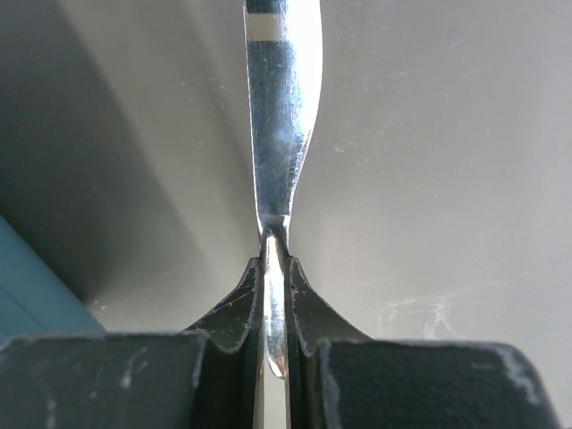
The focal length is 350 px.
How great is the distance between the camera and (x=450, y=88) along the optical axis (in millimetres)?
144

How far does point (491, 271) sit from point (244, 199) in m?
0.142

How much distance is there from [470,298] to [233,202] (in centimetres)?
14.8

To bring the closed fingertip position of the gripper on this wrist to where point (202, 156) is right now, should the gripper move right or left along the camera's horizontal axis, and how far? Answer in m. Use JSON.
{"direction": "left", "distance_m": 0.033}

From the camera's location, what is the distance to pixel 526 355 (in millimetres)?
230

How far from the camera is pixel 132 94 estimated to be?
0.463ft

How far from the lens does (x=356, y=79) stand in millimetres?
141

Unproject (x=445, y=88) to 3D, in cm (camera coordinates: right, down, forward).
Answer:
(6.6, -5.3, 14.4)

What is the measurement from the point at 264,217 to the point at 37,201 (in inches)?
4.29

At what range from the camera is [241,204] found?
0.168m

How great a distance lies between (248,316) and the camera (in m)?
0.085

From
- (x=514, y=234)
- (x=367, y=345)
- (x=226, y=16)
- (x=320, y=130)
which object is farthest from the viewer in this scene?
(x=514, y=234)

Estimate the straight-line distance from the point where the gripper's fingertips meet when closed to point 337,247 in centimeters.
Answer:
4.5

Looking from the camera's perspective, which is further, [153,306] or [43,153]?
[153,306]

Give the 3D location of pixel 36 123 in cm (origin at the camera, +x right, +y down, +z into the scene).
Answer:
(-10.5, -3.9, 14.6)

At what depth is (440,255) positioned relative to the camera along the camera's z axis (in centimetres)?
18.6

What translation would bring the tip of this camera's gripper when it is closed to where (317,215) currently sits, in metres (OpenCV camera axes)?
(0.019, -0.021, 0.023)

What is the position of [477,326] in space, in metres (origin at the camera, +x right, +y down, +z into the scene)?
(0.119, 0.068, 0.215)

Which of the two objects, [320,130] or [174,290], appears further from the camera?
[174,290]

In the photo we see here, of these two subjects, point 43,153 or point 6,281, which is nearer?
point 6,281

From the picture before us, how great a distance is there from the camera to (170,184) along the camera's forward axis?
0.162 meters

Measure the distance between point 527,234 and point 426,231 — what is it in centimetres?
5.4

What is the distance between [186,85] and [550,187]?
6.88 inches

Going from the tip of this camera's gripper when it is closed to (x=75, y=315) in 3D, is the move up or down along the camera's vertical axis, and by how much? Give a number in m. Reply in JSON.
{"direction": "down", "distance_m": 0.025}

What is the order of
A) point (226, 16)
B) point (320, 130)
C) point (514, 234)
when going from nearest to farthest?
point (226, 16) → point (320, 130) → point (514, 234)

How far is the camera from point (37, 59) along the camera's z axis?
0.134 meters

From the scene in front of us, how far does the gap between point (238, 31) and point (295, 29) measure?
0.88 inches
